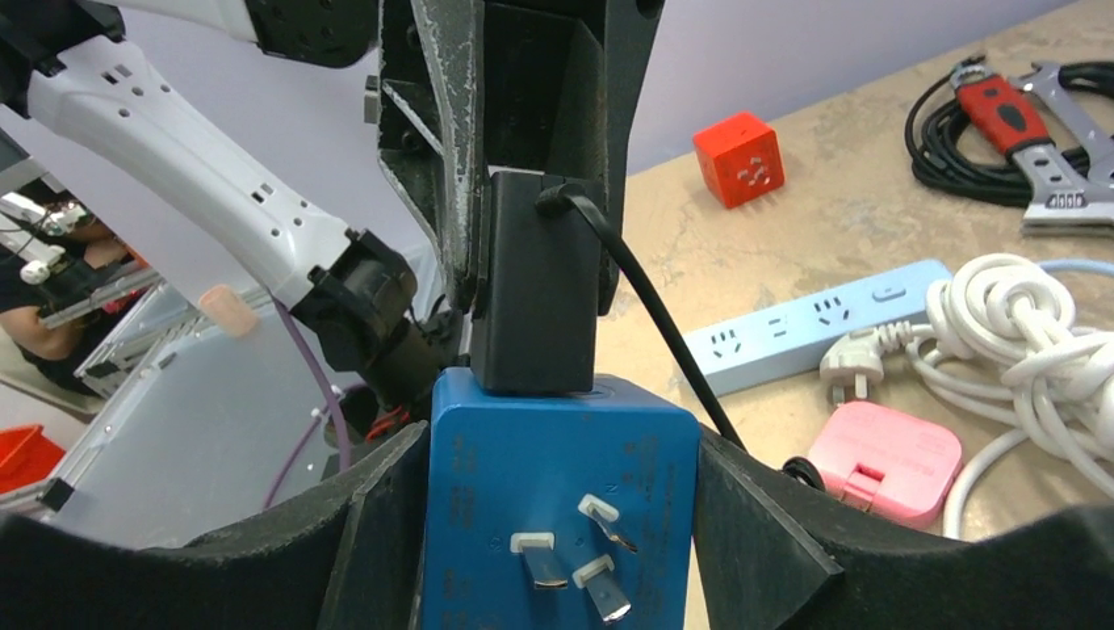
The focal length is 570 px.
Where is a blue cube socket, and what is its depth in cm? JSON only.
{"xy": [558, 492], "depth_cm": 11.9}
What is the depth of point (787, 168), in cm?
55.4
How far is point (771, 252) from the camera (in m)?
0.475
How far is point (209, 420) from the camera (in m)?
0.637
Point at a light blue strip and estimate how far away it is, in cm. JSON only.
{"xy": [815, 322], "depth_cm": 36.7}
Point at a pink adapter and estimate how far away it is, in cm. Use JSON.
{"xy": [887, 460], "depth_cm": 29.6}
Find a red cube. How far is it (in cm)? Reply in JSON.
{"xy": [738, 158], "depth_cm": 51.2}
